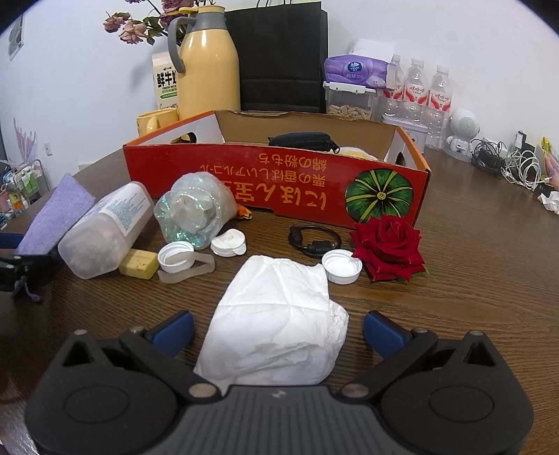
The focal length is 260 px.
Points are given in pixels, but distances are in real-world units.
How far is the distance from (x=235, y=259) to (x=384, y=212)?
13.2 cm

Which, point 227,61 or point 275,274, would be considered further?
point 227,61

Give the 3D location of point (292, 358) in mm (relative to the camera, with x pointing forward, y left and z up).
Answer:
(112, -6, -49)

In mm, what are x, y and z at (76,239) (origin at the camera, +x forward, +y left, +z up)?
(159, 161, 10)

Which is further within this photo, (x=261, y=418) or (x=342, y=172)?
(x=342, y=172)

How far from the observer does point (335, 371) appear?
125 millimetres

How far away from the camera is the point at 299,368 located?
0.366ft

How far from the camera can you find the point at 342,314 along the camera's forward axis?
0.145m

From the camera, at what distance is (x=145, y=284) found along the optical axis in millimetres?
179

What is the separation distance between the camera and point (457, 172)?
0.412m

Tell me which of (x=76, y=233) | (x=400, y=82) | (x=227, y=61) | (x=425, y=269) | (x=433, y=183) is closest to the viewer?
(x=76, y=233)

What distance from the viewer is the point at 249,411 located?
0.160 feet

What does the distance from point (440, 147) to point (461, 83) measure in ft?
0.648

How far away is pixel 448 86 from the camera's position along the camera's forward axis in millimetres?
429

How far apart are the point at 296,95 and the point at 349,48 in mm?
182

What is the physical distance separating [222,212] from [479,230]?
0.292 m

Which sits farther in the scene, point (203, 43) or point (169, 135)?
point (203, 43)

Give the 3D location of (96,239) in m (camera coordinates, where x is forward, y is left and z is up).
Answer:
(0.158, 0.137, 0.010)

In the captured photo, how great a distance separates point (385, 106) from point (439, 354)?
0.612 m

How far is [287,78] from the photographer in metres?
0.491

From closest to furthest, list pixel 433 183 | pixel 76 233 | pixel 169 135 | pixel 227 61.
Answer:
pixel 76 233 < pixel 169 135 < pixel 433 183 < pixel 227 61

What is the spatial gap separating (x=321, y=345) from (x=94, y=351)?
96 mm

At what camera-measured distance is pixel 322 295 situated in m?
0.159
